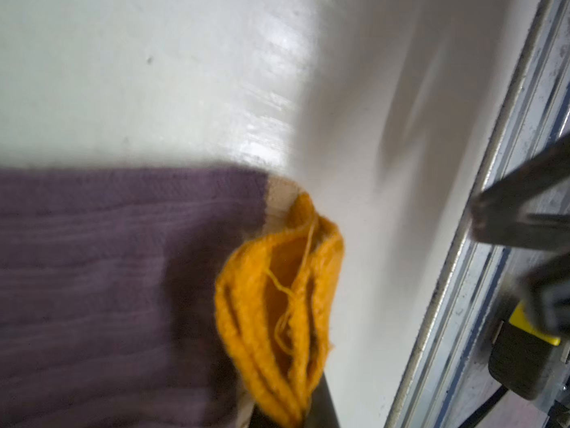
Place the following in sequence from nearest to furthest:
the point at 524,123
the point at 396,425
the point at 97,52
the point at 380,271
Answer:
1. the point at 97,52
2. the point at 380,271
3. the point at 524,123
4. the point at 396,425

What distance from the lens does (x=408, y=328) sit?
0.156 meters

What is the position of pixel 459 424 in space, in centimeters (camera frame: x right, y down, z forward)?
(15.6, 17.5, 23.4)

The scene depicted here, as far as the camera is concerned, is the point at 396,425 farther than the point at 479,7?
Yes

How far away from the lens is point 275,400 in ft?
0.225

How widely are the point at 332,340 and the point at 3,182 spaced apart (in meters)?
0.120

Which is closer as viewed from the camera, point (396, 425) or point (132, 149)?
point (132, 149)

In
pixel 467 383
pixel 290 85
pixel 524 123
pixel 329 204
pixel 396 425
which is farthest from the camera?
pixel 467 383

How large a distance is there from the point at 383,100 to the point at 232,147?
0.060 metres

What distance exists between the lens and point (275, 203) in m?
0.088

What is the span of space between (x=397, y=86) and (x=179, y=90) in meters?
0.078

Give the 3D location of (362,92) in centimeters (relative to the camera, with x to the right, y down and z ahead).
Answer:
(2.7, -3.9, 9.3)

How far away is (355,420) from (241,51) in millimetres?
179

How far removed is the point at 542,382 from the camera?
184 mm

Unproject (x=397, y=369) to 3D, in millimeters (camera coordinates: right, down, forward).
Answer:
(70, 89, 163)

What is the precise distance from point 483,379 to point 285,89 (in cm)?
29.1

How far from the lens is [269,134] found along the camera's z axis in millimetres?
80

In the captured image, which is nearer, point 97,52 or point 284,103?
point 97,52

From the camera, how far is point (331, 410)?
6.8 centimetres

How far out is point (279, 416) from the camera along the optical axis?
0.216 feet

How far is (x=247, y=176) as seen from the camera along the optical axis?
0.080 m

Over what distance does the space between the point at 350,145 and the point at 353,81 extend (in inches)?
0.77

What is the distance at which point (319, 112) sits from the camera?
8.7cm
